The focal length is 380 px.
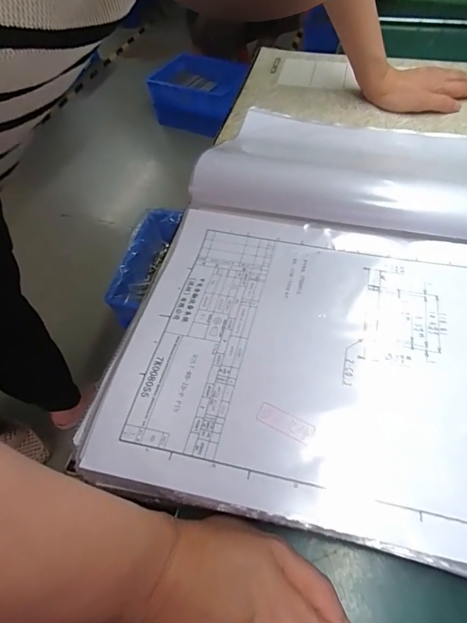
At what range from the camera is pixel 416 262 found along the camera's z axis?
291mm

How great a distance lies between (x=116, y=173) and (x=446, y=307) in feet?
5.352

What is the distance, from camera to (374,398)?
0.240 metres

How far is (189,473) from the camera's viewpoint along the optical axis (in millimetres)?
227

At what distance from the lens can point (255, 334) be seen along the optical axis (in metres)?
0.271

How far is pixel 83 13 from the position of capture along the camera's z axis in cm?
20.1

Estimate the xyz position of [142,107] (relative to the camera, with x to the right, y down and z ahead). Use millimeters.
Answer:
(-437, -992, 1827)

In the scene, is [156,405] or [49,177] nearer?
[156,405]

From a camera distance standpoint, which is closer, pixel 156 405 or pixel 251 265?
pixel 156 405

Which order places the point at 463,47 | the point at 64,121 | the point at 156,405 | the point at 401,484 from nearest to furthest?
the point at 401,484 < the point at 156,405 < the point at 463,47 < the point at 64,121

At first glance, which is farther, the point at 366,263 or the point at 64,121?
the point at 64,121

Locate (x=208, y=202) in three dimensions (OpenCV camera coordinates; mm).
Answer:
(-22, -98, 340)

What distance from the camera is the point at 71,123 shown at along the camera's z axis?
175.4cm

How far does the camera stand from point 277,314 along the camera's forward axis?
0.279 metres

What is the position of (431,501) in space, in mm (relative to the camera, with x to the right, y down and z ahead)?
(107, 101, 207)

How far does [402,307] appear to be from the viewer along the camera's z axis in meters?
0.271

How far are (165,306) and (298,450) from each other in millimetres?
139

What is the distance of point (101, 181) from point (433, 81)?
1.444 meters

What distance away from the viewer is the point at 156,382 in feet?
0.858

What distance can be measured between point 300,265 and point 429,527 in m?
0.187

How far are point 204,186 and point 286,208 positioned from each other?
0.256 feet

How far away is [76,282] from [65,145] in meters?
0.707

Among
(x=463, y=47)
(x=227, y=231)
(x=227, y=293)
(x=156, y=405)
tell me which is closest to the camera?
(x=156, y=405)
